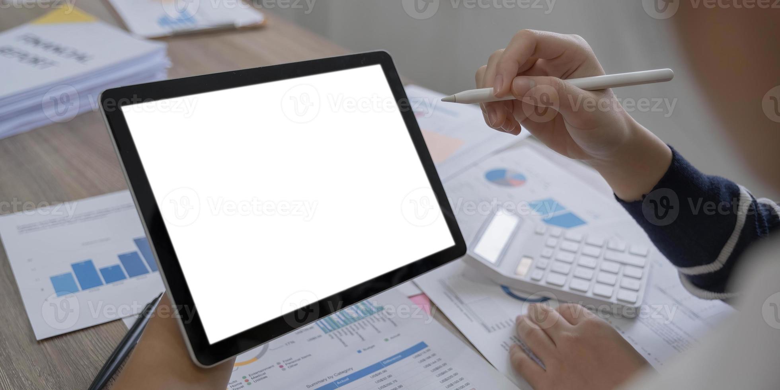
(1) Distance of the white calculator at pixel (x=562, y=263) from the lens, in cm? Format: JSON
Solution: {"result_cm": 54.2}
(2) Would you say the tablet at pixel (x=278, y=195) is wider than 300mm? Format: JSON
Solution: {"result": false}
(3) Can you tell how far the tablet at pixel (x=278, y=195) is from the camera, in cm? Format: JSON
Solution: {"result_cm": 43.0}
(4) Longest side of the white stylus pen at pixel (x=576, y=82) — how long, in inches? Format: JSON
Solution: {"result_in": 6.8}
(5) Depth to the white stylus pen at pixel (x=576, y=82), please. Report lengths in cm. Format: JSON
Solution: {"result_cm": 49.1}
